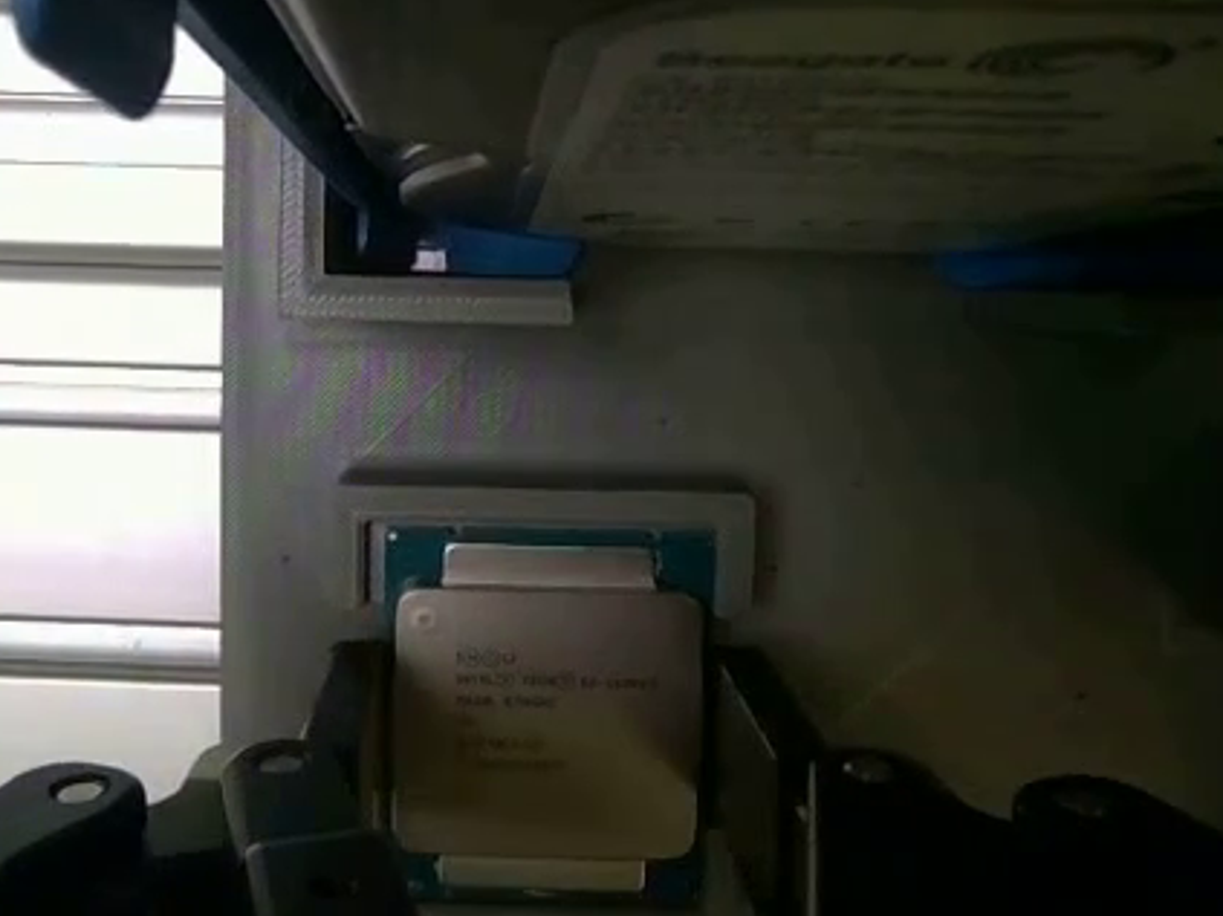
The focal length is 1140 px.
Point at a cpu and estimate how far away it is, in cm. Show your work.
Pixel: (547, 726)
Edges: (558, 527), (558, 902)
Apparent size = 902 - 527 = 375 px
True size ≈ 5.2 cm
Distance from the camera = focal length · true size / apparent size = 1140 · 5.2 / 375 = 15.8 cm
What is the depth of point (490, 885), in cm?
15.4
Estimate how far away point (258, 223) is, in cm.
16.4
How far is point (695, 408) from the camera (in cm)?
16.3
